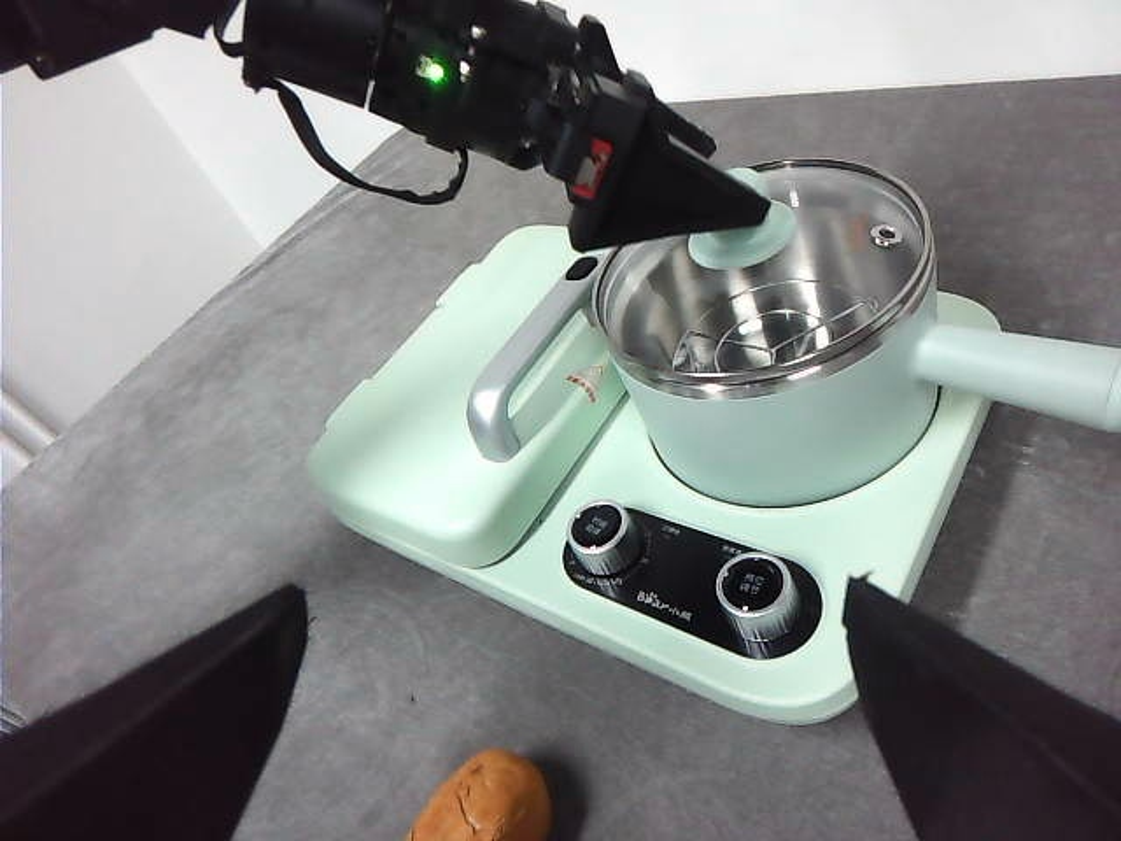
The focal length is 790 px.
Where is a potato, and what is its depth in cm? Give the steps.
Position in the image: (496, 798)
Edge pixels: (433, 794), (547, 794)
Span in the image = 547 - 433 = 114 px
True span ≈ 5.2 cm
Depth = focal length · true span / span in the image = 790 · 5.2 / 114 = 36.0 cm
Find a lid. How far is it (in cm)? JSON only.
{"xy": [683, 333], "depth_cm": 41.2}
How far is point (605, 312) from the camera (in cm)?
39.5
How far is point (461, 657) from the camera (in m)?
0.460
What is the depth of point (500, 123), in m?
0.316
